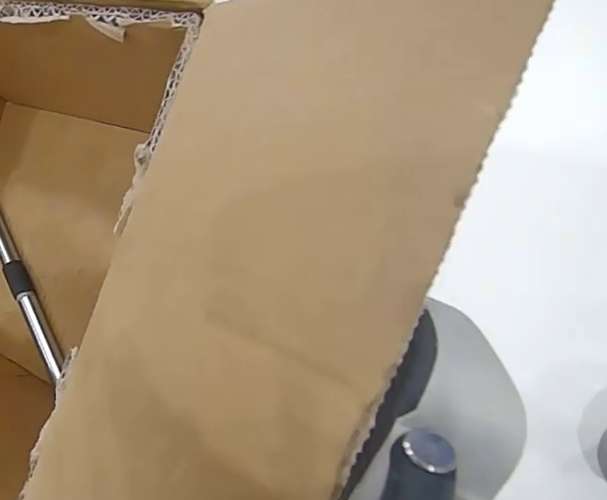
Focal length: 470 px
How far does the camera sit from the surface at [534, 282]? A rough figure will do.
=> Around 29 centimeters
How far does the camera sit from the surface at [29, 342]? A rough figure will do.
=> Around 36 centimeters
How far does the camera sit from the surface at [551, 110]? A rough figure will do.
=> Around 31 centimeters
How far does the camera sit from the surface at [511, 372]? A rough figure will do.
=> Around 29 centimeters
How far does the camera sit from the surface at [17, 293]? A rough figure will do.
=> Around 35 centimeters
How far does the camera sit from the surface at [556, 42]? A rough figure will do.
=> Around 31 centimeters
